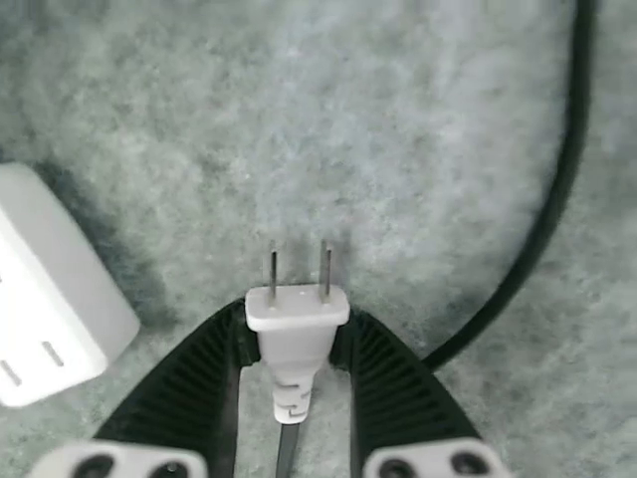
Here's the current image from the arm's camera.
<question>Tell me the distance from the viewpoint to the white two-prong plug at column 295, row 328. In inches, please.</question>
<answer>4.1 in</answer>
<question>what is distance of the outlet socket at column 45, row 298 to the camera
In inches, please.</question>
<answer>3.7 in</answer>
<question>depth from camera for the spot at column 56, row 148
In inches, please.</question>
<answer>4.0 in</answer>
<question>Range to the spot at column 529, row 135, in inches?</question>
<answer>3.9 in</answer>
<question>How far is it from the outlet socket at column 45, row 298 over to the white two-prong plug at column 295, row 328, in inches?</question>
<answer>2.1 in</answer>
<question>From the spot at column 529, row 135, how far is the spot at column 37, row 163, in inches?</question>
<answer>4.3 in</answer>
<question>Is the spot at column 301, row 44 in excess of 2 in from the lens? Write 1 for yes and 0 for no.</question>
<answer>1</answer>
<question>Work out how far the spot at column 63, row 357 is from the camera's viewpoint. In inches, please.</question>
<answer>3.9 in</answer>
